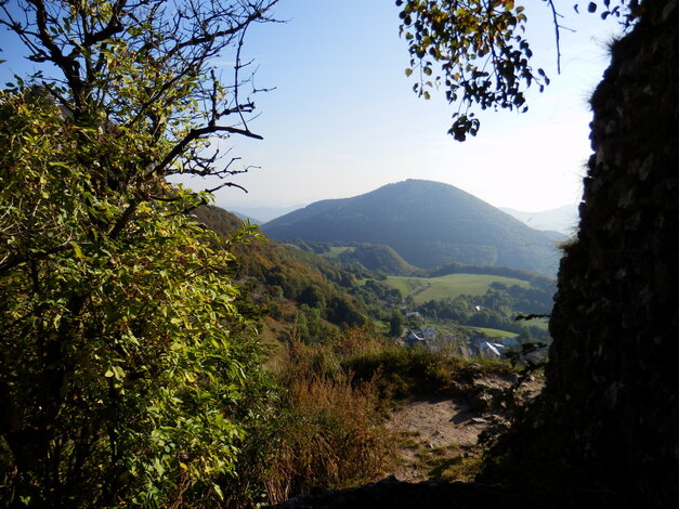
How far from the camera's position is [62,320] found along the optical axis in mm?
2584

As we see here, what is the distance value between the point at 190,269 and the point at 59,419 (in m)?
1.49

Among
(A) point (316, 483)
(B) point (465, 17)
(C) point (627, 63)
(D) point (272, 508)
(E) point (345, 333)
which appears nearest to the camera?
(D) point (272, 508)

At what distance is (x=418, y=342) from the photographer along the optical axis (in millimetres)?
10602

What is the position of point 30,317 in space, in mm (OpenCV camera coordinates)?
(-1885, 387, 2266)

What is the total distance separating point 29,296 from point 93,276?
88cm

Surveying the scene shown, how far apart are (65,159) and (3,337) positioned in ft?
4.56

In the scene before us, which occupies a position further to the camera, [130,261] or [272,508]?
[130,261]

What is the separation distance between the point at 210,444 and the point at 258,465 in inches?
55.1

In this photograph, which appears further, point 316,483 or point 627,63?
point 316,483

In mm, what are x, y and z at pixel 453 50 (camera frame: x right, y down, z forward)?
(949, -1703, 3096)

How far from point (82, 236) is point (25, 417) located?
1591 millimetres

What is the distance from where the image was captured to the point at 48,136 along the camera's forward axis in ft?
8.39

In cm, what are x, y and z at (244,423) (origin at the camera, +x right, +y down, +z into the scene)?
(-105, 186, 408)

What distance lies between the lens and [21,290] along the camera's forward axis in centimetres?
280

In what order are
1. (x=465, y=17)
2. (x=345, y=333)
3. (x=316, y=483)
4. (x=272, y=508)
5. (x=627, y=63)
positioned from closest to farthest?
(x=272, y=508)
(x=627, y=63)
(x=465, y=17)
(x=316, y=483)
(x=345, y=333)

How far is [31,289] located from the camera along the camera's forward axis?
9.22 ft

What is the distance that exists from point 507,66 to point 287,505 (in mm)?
3217

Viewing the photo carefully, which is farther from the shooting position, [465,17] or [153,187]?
[153,187]

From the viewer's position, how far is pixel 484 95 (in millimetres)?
2924

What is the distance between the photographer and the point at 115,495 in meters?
2.70

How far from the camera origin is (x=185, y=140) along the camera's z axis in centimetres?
349

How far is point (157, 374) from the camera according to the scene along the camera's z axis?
107 inches
